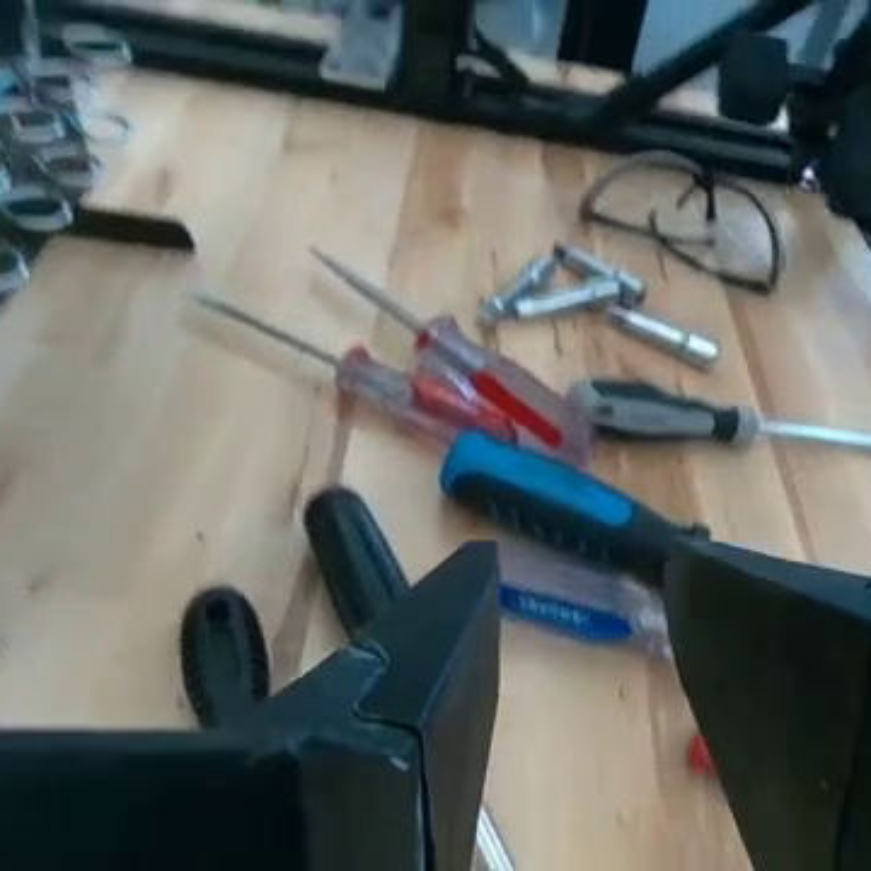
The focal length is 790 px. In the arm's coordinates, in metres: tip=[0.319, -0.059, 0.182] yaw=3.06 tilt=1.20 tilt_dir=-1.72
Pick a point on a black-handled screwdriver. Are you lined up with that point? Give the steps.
Black-handled screwdriver: pixel (637, 410)
Going straight down, the gripper lands: below the picture
Gap right in the picture ≈ 0.077 m
Gap up in the picture ≈ 0.239 m
Picture right, in the arm's axes = (cos(yaw), sin(yaw)) = (cos(3.06), sin(3.06)) = (-0.997, 0.082)
Picture up, in the arm's axes = (-sin(yaw), cos(yaw)) = (-0.082, -0.997)
Move = gap right * picture right + gap up * picture up = 0.077 * (-0.997, 0.082) + 0.239 * (-0.082, -0.997) = (-0.096, -0.232) m
Goal = tip + move = (0.319, -0.059) + (-0.096, -0.232) = (0.223, -0.291) m
Length of the move = sqrt((-0.096)^2 + (-0.232)^2) = 0.251 m
Lined up (within 0.02 m)? 0.251 >= 0.02, so no
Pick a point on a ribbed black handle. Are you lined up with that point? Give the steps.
Ribbed black handle: pixel (352, 552)
Going straight down, the gripper lands: below the picture
Gap right in the picture ≈ -0.049 m
Gap up in the picture ≈ 0.129 m
Picture right, in the arm's axes = (cos(yaw), sin(yaw)) = (cos(3.06), sin(3.06)) = (-0.997, 0.082)
Picture up, in the arm's axes = (-sin(yaw), cos(yaw)) = (-0.082, -0.997)
Move = gap right * picture right + gap up * picture up = -0.049 * (-0.997, 0.082) + 0.129 * (-0.082, -0.997) = (0.038, -0.133) m
Goal = tip + move = (0.319, -0.059) + (0.038, -0.133) = (0.357, -0.192) m
Length of the move = sqrt(0.038^2 + (-0.133)^2) = 0.138 m
Lined up (within 0.02 m)? 0.138 >= 0.02, so no
